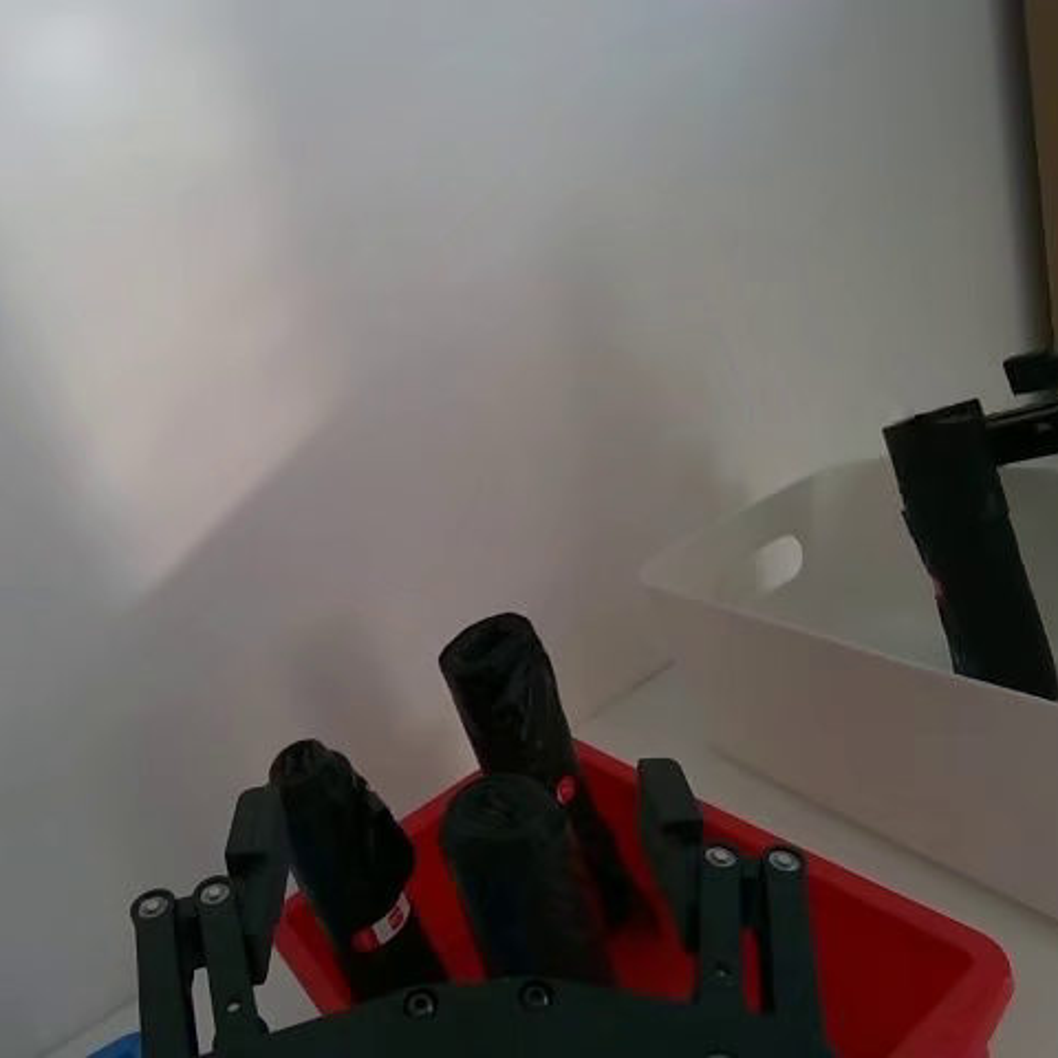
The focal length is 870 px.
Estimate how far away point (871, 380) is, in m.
0.699
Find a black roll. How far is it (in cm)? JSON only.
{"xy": [505, 836], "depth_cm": 24.4}
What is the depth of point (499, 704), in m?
0.358
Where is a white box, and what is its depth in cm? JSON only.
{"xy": [825, 684], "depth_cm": 40.4}
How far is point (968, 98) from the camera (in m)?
0.717
